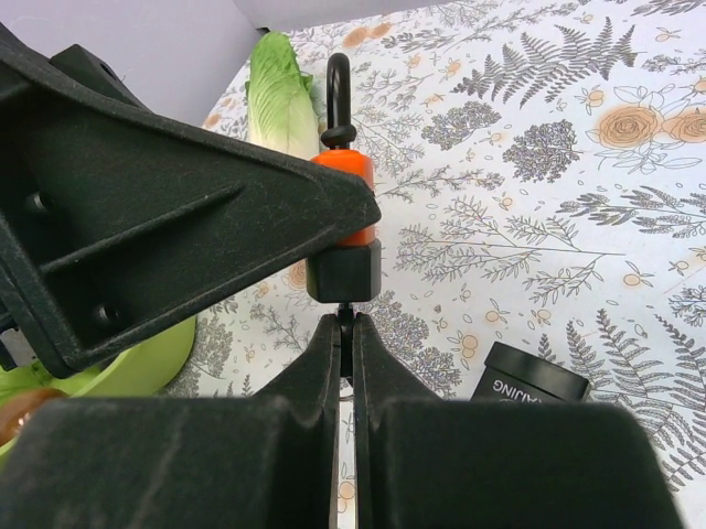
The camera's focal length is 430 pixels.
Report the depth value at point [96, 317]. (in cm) 10.3 cm
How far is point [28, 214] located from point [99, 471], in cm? 9.1 cm
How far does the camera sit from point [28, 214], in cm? 9.7 cm
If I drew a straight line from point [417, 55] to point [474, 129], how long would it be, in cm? 15.6 cm
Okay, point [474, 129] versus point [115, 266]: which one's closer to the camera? point [115, 266]
